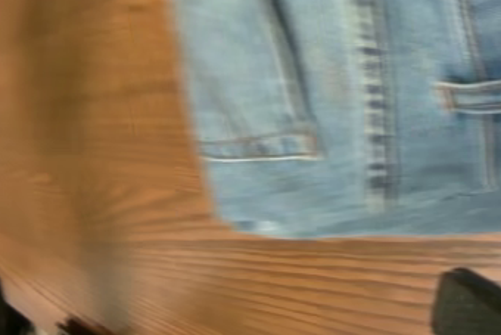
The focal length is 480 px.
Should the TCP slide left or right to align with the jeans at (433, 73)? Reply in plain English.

The jeans at (433, 73) is positioned to the gripper's right.

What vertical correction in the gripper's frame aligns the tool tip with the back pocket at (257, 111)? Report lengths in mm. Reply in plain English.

For the arm to point straight at the back pocket at (257, 111), its up/down shift in the gripper's frame is 23 millimeters down.

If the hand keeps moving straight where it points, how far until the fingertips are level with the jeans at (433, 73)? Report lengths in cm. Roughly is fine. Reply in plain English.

The along-axis distance from the fingertips to the jeans at (433, 73) works out to 10 centimeters.

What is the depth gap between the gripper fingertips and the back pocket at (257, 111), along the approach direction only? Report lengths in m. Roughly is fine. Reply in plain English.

The along-axis distance from the fingertips to the back pocket at (257, 111) works out to 0.14 meters.

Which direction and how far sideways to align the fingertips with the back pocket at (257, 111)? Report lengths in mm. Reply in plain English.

Measured left/right from the fingertips, the back pocket at (257, 111) sits 18 millimeters to the right.

